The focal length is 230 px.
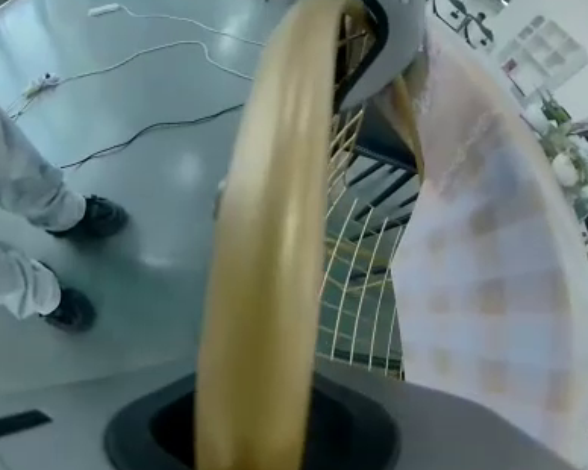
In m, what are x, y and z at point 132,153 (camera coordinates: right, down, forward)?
(-0.641, -0.335, 0.755)

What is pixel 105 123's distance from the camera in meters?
0.738

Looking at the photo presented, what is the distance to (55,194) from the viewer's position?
0.421 metres

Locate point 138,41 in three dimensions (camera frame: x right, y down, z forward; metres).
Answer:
(-0.898, -1.199, 0.943)

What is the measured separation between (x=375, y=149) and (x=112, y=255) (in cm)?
88.8

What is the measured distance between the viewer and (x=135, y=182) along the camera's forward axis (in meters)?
0.727

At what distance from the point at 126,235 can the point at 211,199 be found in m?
0.341

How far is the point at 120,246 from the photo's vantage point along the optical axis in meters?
0.638

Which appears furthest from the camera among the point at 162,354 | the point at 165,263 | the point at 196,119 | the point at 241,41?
the point at 241,41

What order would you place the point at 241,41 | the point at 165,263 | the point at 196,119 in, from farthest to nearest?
the point at 241,41 → the point at 196,119 → the point at 165,263

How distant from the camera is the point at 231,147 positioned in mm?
948

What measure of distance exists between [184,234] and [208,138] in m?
0.459

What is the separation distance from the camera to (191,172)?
838 mm

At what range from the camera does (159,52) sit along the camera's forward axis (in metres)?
0.974

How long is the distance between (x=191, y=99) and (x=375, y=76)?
113.6 centimetres

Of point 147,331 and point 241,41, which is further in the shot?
point 241,41

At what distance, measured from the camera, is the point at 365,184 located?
125.4cm

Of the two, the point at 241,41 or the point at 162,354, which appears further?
the point at 241,41

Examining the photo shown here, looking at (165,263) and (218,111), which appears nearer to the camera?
(165,263)

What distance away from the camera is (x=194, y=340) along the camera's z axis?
2.130ft

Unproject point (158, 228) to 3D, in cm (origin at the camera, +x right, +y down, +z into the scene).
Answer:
(-47.5, -2.6, 71.5)

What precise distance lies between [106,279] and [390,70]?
850mm

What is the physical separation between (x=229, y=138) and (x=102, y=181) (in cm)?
56.8
